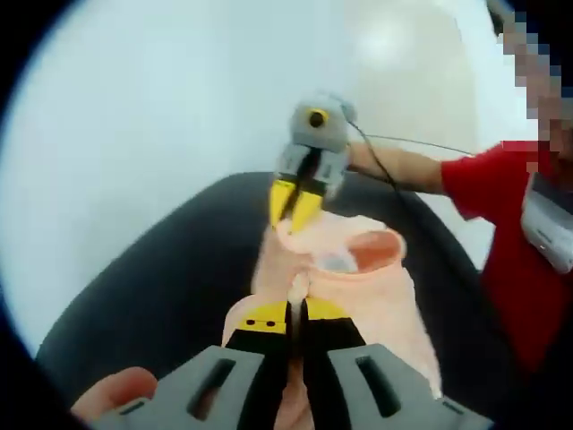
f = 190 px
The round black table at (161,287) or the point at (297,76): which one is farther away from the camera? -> The point at (297,76) is further away.
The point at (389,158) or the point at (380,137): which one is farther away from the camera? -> The point at (380,137) is further away.
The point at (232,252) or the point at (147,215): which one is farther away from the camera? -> The point at (147,215) is further away.
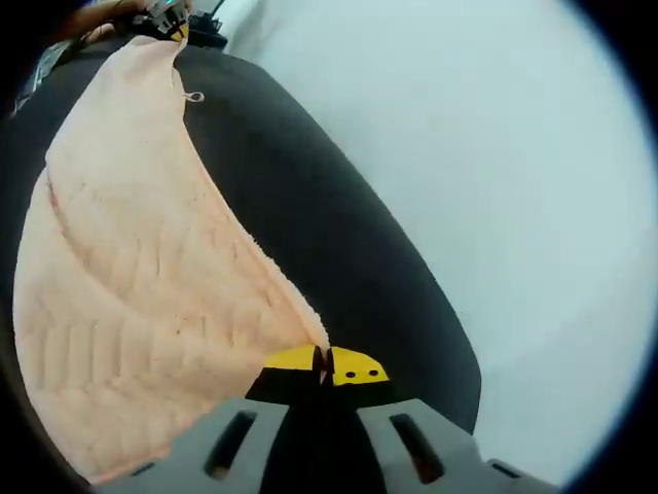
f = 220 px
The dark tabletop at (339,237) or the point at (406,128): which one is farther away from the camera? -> The point at (406,128) is further away.
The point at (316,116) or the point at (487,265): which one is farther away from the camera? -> The point at (316,116) is further away.
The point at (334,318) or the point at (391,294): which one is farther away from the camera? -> The point at (391,294) is further away.
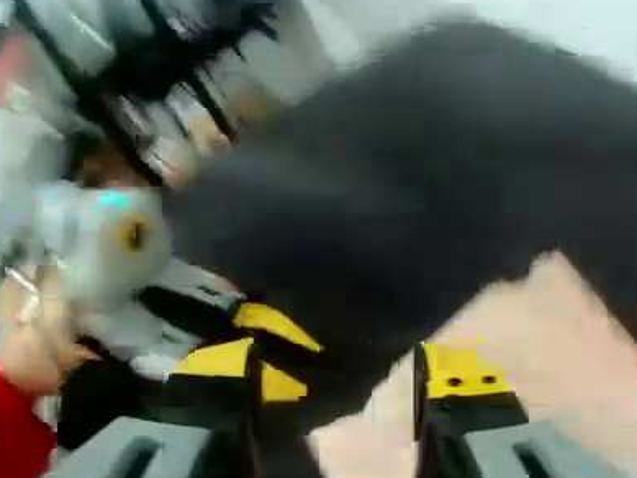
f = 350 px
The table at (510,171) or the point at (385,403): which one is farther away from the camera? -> The table at (510,171) is further away.
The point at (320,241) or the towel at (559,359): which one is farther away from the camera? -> The point at (320,241) is further away.
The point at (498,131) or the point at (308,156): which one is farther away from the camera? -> The point at (308,156) is further away.
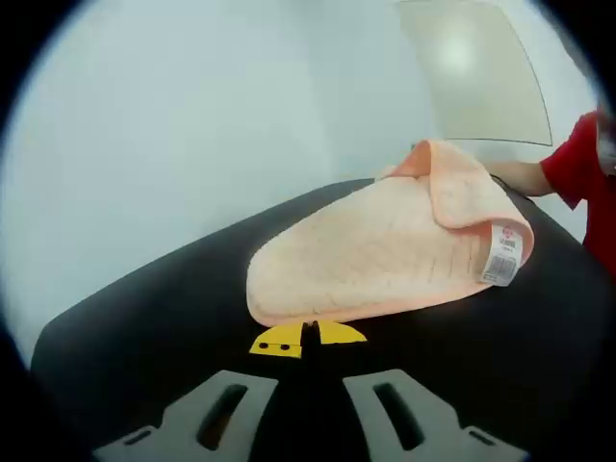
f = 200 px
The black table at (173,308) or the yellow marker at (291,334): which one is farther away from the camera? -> The black table is further away.
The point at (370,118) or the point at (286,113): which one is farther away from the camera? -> The point at (370,118) is further away.
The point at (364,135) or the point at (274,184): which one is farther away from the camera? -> The point at (364,135) is further away.
